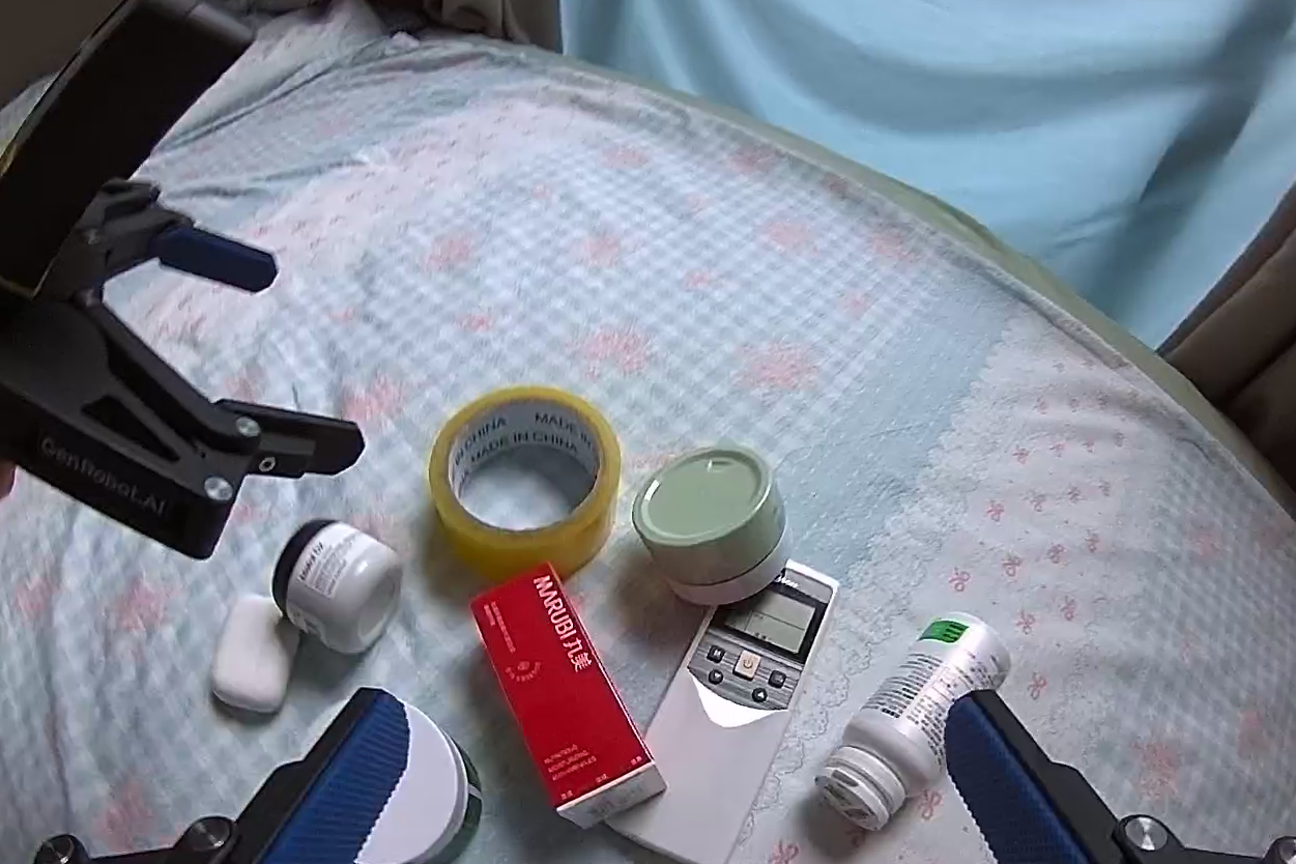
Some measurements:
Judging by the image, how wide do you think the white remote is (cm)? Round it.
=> 6 cm
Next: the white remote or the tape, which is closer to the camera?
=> The white remote
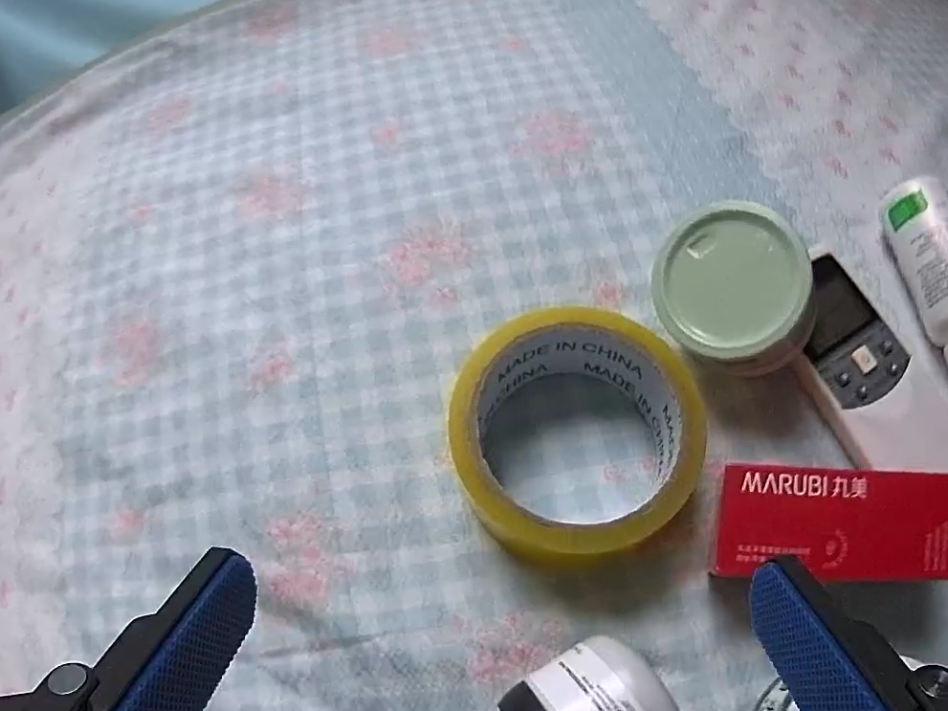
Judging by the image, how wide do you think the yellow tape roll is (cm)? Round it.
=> 9 cm
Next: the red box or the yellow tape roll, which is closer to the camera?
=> The red box
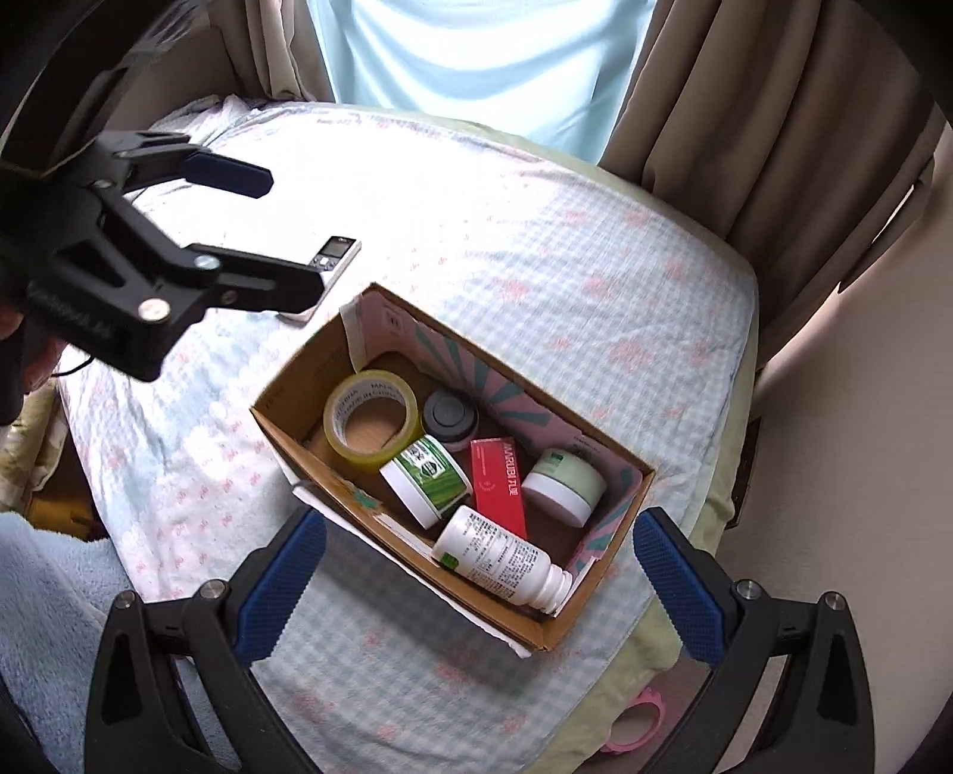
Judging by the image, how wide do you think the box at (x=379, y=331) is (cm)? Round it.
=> 18 cm
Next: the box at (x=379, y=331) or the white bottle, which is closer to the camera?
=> The white bottle
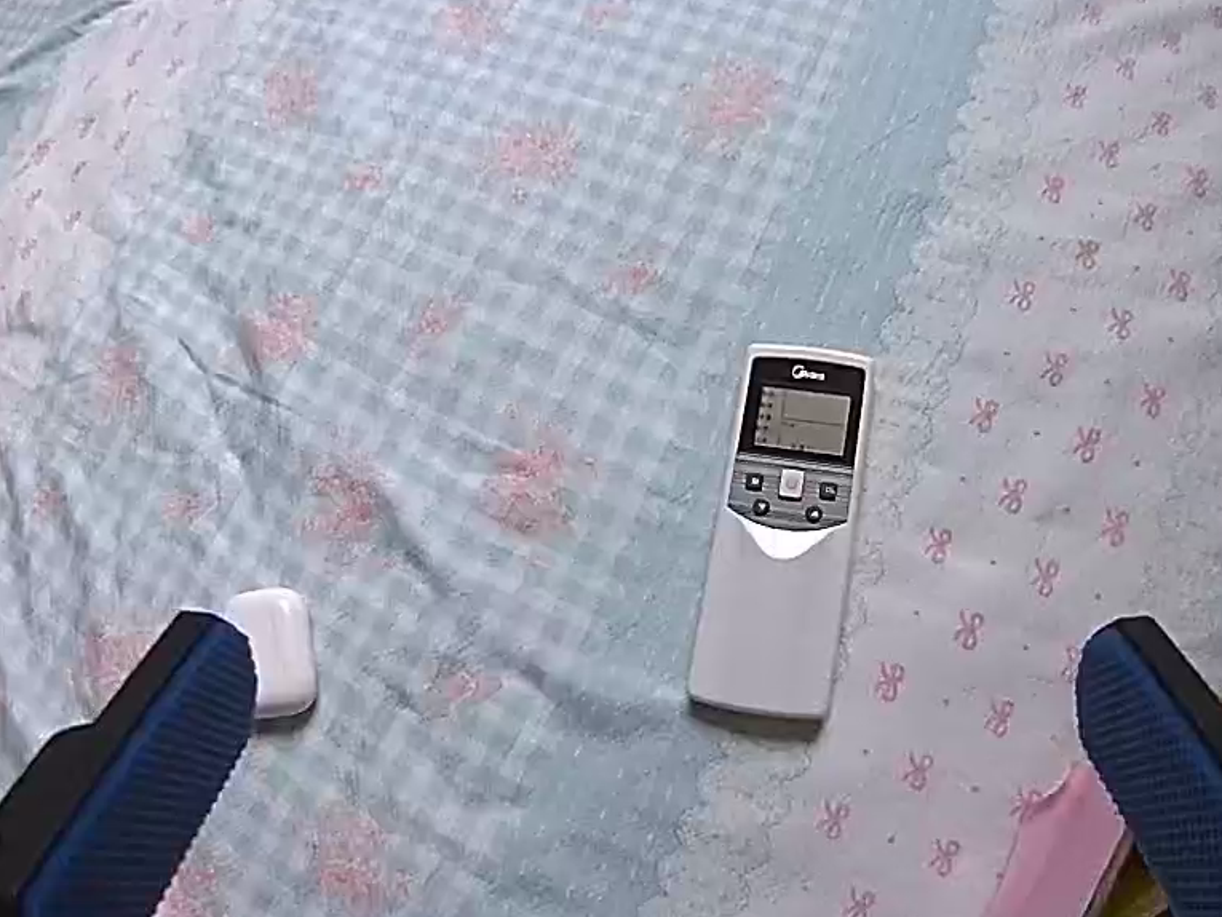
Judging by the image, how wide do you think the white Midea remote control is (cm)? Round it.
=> 6 cm
